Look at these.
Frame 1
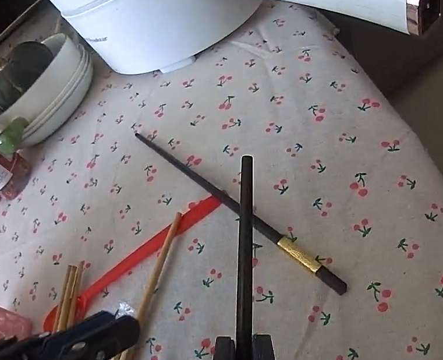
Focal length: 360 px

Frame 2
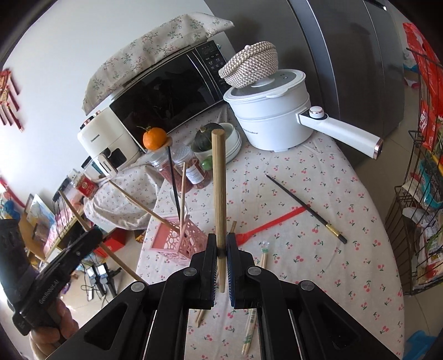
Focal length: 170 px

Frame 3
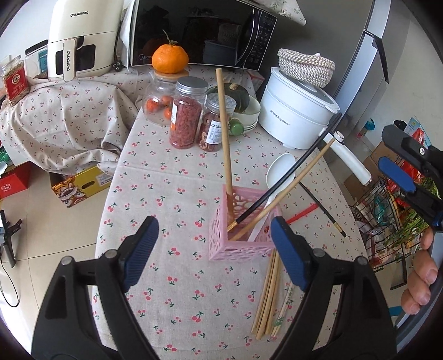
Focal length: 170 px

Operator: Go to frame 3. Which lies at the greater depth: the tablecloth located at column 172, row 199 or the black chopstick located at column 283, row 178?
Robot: The tablecloth.
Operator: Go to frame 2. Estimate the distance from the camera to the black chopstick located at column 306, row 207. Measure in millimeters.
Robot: 308 millimeters.
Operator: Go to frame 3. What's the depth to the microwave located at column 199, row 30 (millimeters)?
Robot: 344 millimeters.
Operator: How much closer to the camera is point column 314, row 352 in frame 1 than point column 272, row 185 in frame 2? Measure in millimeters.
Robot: 212 millimeters.
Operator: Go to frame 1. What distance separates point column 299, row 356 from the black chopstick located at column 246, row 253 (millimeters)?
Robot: 82 millimeters.
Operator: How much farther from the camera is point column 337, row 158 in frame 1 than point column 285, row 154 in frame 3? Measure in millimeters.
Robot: 54 millimeters.
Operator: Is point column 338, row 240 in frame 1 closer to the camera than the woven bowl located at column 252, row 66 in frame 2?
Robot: Yes.
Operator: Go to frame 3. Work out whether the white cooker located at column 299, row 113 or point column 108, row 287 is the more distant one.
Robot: The white cooker located at column 299, row 113.
